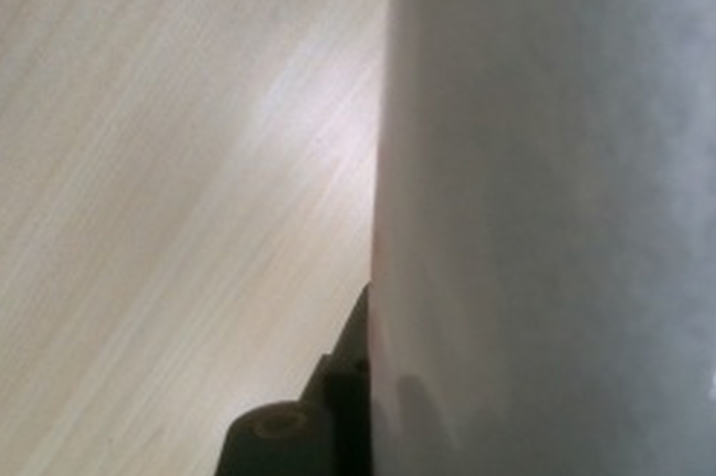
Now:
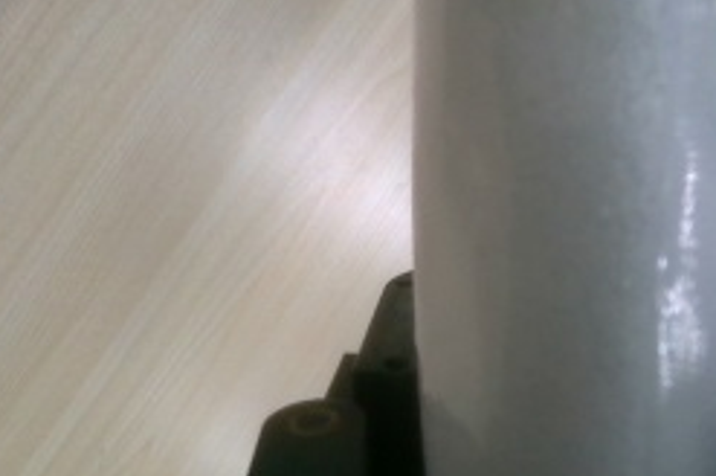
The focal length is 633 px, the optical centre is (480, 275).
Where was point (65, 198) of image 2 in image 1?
[56, 175]
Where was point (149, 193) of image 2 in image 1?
[149, 168]
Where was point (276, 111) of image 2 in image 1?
[285, 77]
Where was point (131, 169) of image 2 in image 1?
[129, 142]
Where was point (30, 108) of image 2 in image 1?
[11, 74]
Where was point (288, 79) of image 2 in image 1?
[297, 42]
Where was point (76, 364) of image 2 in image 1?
[79, 352]
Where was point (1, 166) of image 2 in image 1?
out of view
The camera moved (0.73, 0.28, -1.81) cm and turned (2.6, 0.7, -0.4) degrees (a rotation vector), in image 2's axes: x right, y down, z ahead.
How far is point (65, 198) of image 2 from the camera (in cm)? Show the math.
In image 1: (56, 175)
Lens distortion: small
With the camera's turn undone = (56, 175) rotated by (-2.6, -0.7, 0.4) degrees = (48, 201)
Disparity in x = 48 − 65 = -17 px
Pixels from centre = 48 − 480 = -432 px
Depth = (focal length × move right − pixels from centre × move ahead) ÷ disparity = (633 × 0.73 − (-432) × (-1.81)) ÷ (-17) = (462.09 − 781.92) ÷ (-17) = -319.83 ÷ (-17) = 18.8 cm
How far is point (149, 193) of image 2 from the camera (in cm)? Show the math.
In image 1: (149, 168)
Lens distortion: small
With the camera's turn undone = (149, 168) rotated by (-2.6, -0.7, 0.4) degrees = (142, 194)
Disparity in x = 142 − 149 = -7 px, too small to triangulate
Depth ≈ 22.0 cm
